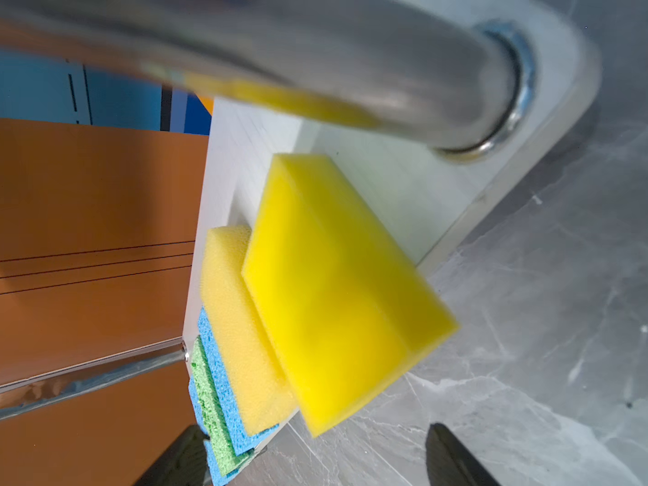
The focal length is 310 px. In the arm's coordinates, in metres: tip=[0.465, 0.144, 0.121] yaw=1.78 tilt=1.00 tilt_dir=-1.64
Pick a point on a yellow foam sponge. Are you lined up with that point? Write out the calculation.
Yellow foam sponge: at (353, 314)
Going straight down, the gripper lands at: (488, 342)
Error right in the picture ≈ 0.000 m
Error up in the picture ≈ 0.035 m
Picture right, in the arm's axes = (cos(yaw), sin(yaw)) = (cos(1.78), sin(1.78)) = (-0.208, 0.978)
Picture up, in the arm's axes = (-sin(yaw), cos(yaw)) = (-0.978, -0.208)
Move = error right × picture right + error up × picture up = 0.000 × (-0.208, 0.978) + 0.035 × (-0.978, -0.208) = (-0.034, -0.007) m
Target = tip + move = (0.465, 0.144) + (-0.034, -0.007) = (0.431, 0.137) m
Length of the move = √((-0.034)² + (-0.007)²) = 0.035 m
Lined up (within 0.02 m)? 0.035 ≥ 0.02, so no
